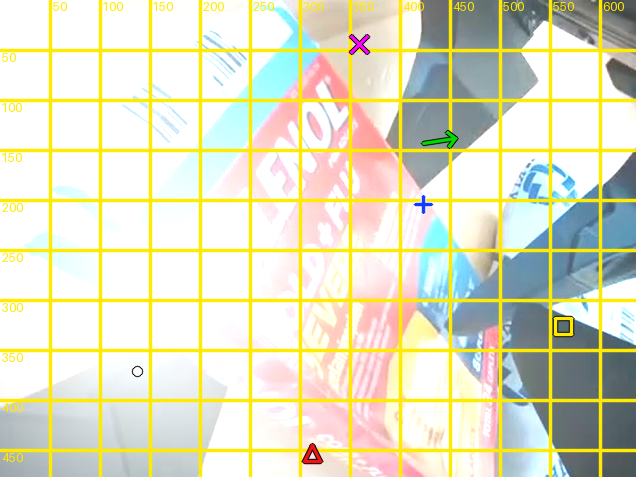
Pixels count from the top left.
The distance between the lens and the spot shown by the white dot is 2.7 inches.
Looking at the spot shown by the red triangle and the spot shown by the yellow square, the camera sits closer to the spot shown by the yellow square.
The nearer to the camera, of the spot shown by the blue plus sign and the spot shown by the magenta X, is the spot shown by the blue plus sign.
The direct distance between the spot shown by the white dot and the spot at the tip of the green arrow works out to 4.5 inches.
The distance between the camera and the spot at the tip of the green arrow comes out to 5.4 inches.
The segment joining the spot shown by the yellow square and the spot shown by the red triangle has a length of 2.9 inches.
